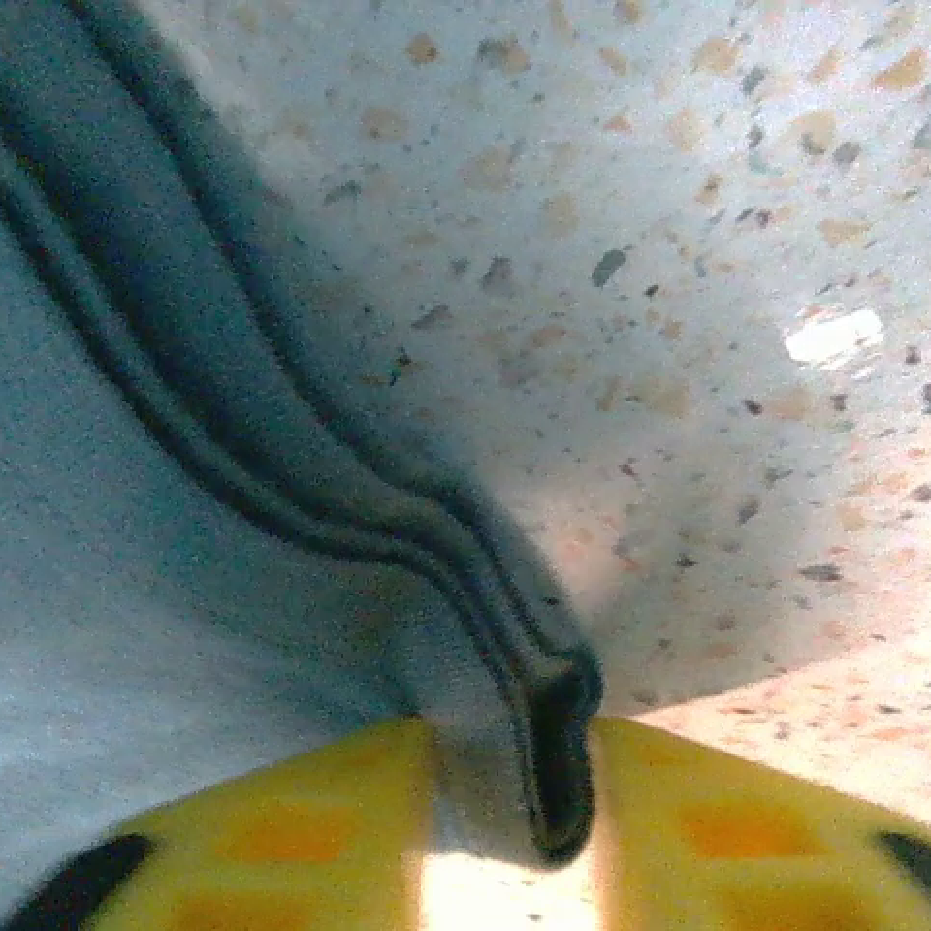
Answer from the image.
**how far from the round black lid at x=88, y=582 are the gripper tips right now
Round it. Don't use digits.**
not in this picture

**What's the straight-line gap from fingertip to the doubled hem at x=544, y=718? Round it. Don't use digits.**
one centimetre

